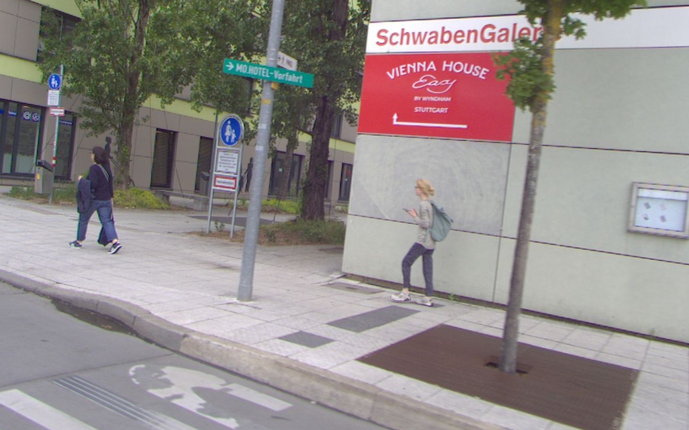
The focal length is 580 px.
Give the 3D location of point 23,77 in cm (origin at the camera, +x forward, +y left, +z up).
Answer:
(1944, 1081, 446)

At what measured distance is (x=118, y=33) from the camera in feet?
53.5

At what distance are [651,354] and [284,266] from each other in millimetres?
5695

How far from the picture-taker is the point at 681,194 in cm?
679

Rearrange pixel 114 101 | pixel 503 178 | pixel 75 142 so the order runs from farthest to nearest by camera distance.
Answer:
pixel 75 142
pixel 114 101
pixel 503 178

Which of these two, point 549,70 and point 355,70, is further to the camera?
point 355,70

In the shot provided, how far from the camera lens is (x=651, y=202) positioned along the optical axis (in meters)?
7.01

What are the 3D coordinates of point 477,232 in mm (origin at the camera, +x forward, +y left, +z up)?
(8070, -1853, -226)

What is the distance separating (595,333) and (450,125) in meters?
3.26

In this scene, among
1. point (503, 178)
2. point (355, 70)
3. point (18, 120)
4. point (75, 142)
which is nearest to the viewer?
point (503, 178)

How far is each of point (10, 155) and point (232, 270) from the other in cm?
1814

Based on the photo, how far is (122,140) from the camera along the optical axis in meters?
18.5

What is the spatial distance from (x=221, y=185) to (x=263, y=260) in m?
2.80

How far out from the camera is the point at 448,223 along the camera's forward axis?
24.3ft

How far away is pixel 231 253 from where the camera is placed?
10.7m

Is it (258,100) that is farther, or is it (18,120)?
(18,120)

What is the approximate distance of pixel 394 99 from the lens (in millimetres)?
8820

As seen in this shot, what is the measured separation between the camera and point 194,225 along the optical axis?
54.6ft

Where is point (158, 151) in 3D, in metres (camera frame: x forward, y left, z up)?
(29.06, 9.34, 3.08)

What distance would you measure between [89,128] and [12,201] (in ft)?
11.2

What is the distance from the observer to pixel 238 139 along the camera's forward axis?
12.3 metres

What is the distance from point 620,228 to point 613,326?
116cm

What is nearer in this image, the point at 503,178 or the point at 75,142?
the point at 503,178
